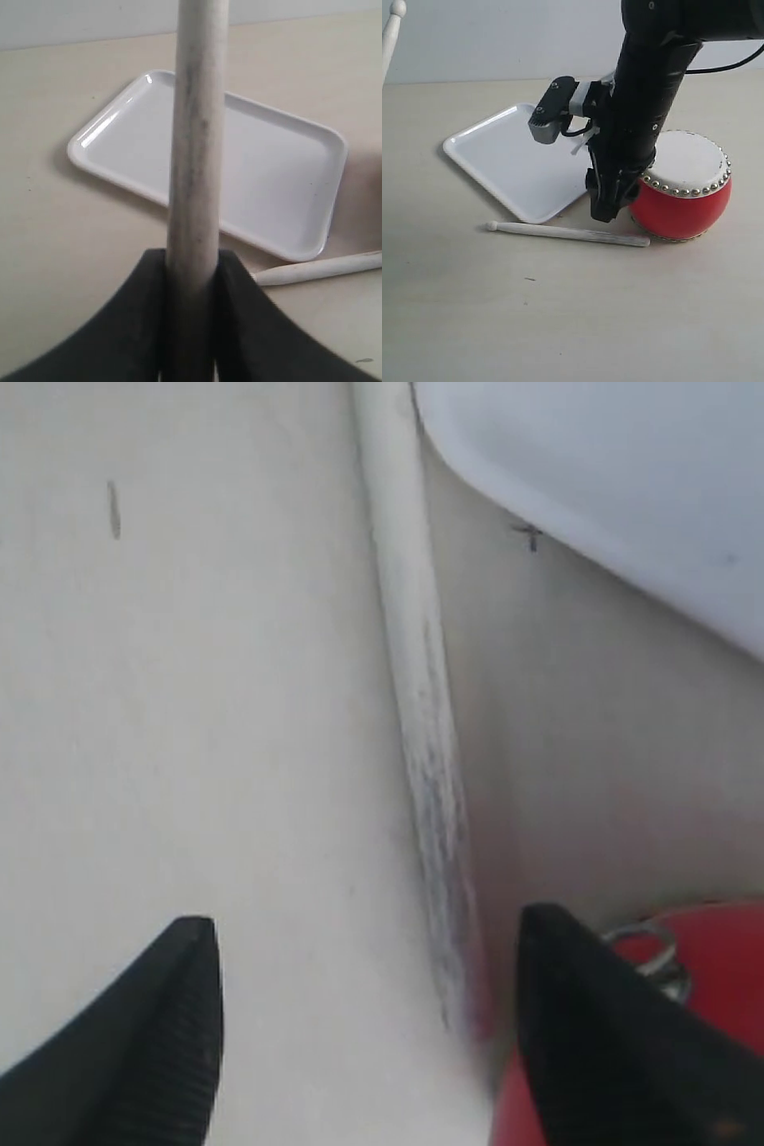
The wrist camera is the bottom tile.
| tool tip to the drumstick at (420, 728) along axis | 3.9 inches |
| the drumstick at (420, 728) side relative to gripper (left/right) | right |
